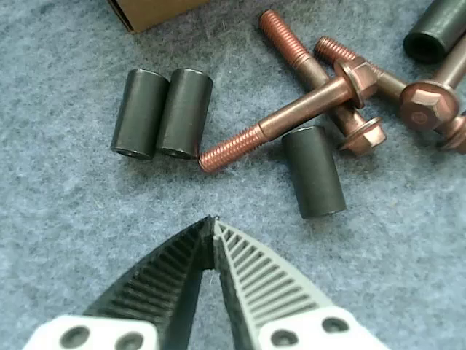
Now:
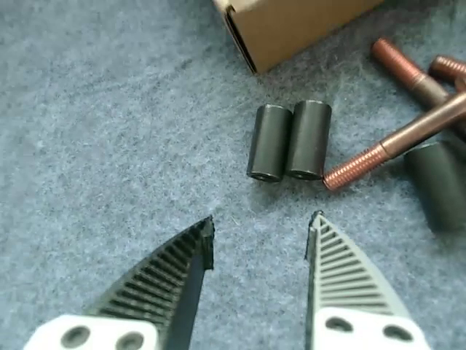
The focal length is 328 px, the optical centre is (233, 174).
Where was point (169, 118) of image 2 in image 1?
[19, 74]
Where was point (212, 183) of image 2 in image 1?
[72, 157]
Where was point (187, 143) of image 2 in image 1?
[42, 107]
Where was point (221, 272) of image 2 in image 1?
[77, 263]
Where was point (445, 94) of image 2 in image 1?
[325, 77]
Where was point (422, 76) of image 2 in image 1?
[306, 57]
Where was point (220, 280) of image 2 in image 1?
[76, 272]
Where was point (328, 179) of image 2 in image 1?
[203, 160]
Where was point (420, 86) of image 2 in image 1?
[303, 66]
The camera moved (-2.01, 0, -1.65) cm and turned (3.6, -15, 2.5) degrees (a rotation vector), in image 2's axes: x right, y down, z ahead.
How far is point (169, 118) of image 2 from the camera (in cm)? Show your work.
Match in image 1: (19, 74)
Lens distortion: small
Corrected for the turn = (19, 74) rotated by (-3.6, 15, -2.5) degrees = (125, 113)
Shift in x = 125 - 169 = -44 px
Pixels from centre = 125 - 233 = -108 px
Depth = (focal length * move right - pixels from centre * move ahead) / shift = (328 * (-2.01) - (-108) * (-1.65)) / (-44) = (-659.28 - 178.2) / (-44) = -837.48 / (-44) = 19.0 cm
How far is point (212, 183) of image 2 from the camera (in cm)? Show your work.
Match in image 1: (72, 157)
Lens distortion: small
Corrected for the turn = (72, 157) rotated by (-3.6, 15, -2.5) degrees = (168, 183)
Shift in x = 168 - 212 = -44 px
Pixels from centre = 168 - 233 = -65 px
Depth = (focal length * move right - pixels from centre * move ahead) / shift = (328 * (-2.01) - (-65) * (-1.65)) / (-44) = (-659.28 - 107.25) / (-44) = -766.53 / (-44) = 17.4 cm
